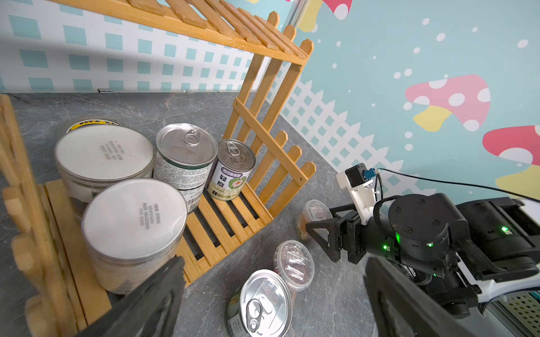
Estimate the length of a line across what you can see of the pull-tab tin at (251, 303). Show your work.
Actual size ≈ 8.5 cm
Edge pixels: (228, 303), (291, 303)
Size in pixels = 291 − 228 = 63 px
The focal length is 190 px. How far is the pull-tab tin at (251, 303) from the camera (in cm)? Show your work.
Distance = focal length × actual size ÷ size in pixels = 190 × 8.5 ÷ 63 = 25.6 cm
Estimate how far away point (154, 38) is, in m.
0.453
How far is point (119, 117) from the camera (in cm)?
39.6
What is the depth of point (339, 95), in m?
0.693
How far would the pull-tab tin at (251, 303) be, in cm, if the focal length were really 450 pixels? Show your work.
Distance = focal length × actual size ÷ size in pixels = 450 × 8.5 ÷ 63 = 60.7 cm
